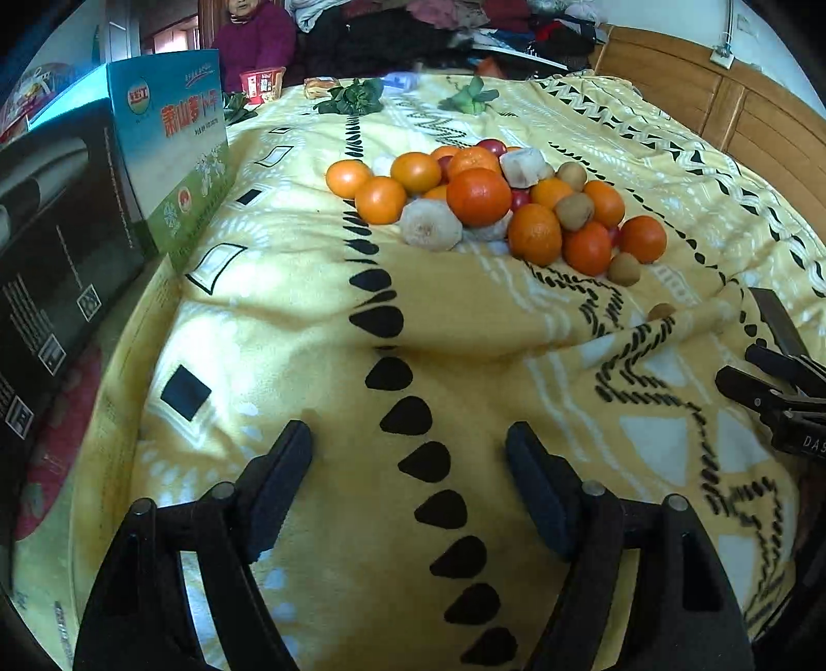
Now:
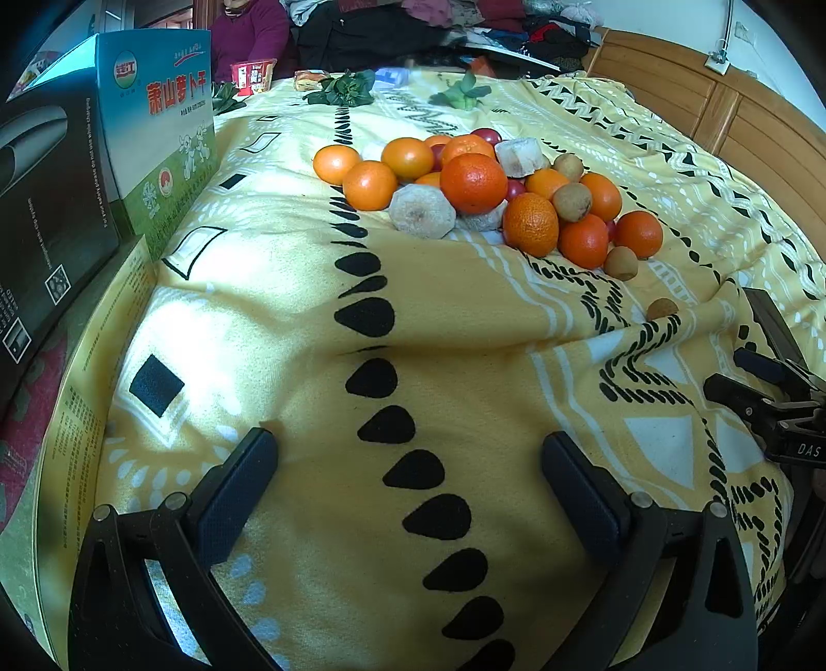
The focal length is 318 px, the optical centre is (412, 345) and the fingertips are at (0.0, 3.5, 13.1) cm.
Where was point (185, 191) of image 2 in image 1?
[203, 208]
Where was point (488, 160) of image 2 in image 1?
[492, 174]
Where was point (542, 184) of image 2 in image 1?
[546, 194]
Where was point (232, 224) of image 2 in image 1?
[251, 242]
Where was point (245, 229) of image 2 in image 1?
[264, 248]
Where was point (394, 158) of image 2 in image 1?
[403, 173]
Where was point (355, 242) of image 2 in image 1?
[368, 259]
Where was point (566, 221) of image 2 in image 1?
[568, 230]
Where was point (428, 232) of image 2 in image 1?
[436, 245]
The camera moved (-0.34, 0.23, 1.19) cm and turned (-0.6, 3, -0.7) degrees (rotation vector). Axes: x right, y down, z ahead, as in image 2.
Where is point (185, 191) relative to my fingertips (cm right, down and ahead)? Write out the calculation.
Same point in image 1: (203, 208)
Lens distortion: too large to triangulate
Estimated depth ≈ 17.4 cm
Right of the camera ≈ -17.2 cm
Down from the camera ≈ -11.6 cm
Offset = (right, down, depth) − fingertips = (-17.2, -11.6, 17.4) − (0.0, 3.5, 13.1) = (-17.2, -15.1, 4.3) cm
Would closing now pinch that exact spot? no
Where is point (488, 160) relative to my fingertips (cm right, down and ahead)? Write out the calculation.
Same point in image 1: (492, 174)
Lens distortion: too large to triangulate
Estimated depth ≈ 16.1 cm
Right of the camera ≈ 4.5 cm
Down from the camera ≈ -10.9 cm
Offset = (right, down, depth) − fingertips = (4.5, -10.9, 16.1) − (0.0, 3.5, 13.1) = (4.5, -14.4, 3.0) cm
Would closing now pinch that exact spot? no
